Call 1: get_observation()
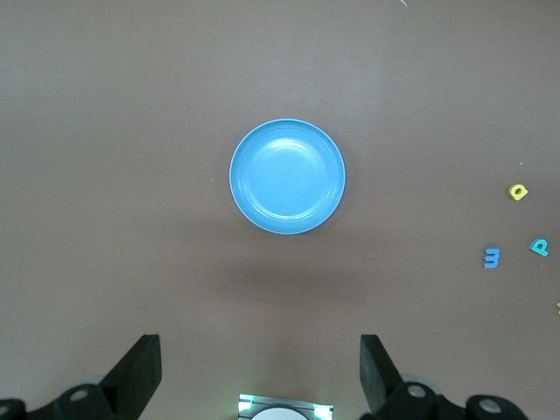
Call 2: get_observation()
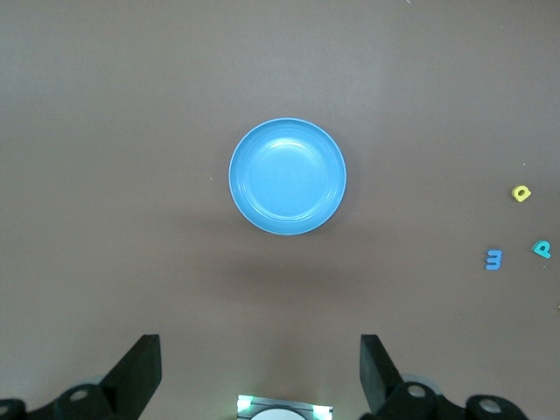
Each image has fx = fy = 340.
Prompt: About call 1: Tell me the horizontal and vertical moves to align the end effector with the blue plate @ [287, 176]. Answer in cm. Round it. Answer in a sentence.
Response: Translate 2 centimetres right and 9 centimetres up.

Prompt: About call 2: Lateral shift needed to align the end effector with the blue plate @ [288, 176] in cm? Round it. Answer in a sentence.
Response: It's 2 centimetres right.

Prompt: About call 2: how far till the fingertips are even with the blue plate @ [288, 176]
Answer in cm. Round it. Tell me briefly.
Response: About 43 centimetres along the axis.

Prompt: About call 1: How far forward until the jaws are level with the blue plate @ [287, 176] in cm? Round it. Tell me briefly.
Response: 44 centimetres ahead.

